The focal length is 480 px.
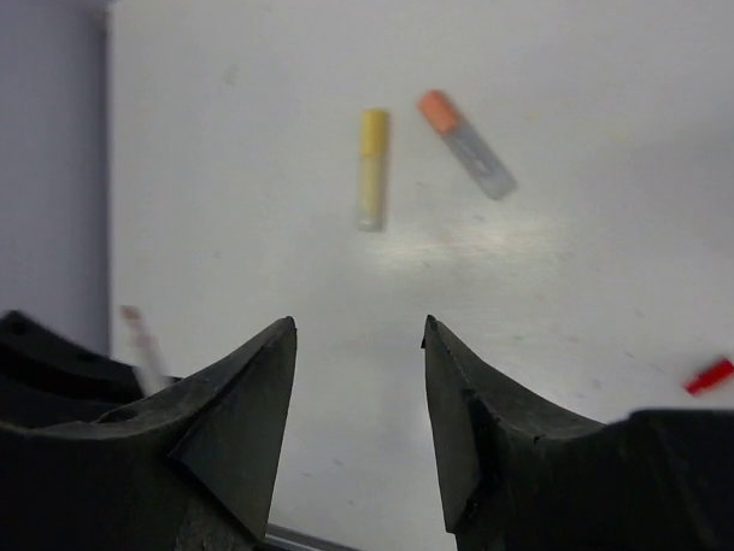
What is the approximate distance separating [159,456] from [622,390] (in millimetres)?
375

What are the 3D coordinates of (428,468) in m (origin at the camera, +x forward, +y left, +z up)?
(0.437, -0.057, -0.178)

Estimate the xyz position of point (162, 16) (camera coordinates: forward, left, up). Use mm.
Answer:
(647, 281, 355)

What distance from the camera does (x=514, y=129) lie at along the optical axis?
40.1 cm

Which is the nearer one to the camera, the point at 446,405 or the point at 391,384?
the point at 446,405

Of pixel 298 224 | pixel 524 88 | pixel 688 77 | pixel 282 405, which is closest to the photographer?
pixel 282 405

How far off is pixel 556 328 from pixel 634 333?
0.185 ft

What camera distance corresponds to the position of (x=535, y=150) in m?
0.39

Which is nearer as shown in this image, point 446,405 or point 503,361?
point 446,405

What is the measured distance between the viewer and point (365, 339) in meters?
0.47

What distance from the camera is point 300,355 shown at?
1.690 ft

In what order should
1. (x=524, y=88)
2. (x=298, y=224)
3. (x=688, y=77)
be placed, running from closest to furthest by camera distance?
(x=688, y=77)
(x=524, y=88)
(x=298, y=224)

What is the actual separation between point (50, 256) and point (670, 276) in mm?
740

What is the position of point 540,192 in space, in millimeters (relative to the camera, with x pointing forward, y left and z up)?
(389, -144, 69)

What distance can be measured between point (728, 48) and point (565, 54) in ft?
0.36

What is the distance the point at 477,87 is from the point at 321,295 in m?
0.25

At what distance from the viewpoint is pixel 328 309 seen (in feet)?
1.63

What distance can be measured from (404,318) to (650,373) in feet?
0.68

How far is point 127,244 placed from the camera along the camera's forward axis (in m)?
0.68

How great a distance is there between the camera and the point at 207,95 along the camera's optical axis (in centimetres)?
59.7

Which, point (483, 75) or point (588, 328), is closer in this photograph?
point (588, 328)

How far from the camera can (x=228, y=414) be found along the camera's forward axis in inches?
3.35

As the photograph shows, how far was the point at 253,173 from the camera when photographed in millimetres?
554
